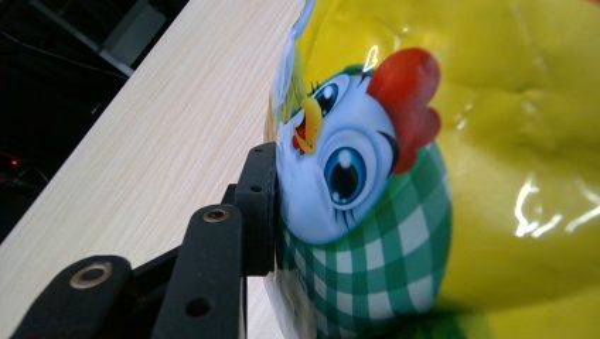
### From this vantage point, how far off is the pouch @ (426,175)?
0.054 meters

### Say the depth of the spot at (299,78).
0.085 meters

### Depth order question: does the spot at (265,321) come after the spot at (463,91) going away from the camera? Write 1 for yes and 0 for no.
1

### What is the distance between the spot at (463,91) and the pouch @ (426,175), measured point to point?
0.015 meters

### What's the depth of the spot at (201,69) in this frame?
0.354 meters

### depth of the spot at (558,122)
0.043 meters

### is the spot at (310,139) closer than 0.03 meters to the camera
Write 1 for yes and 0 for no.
0

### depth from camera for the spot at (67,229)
0.346 meters

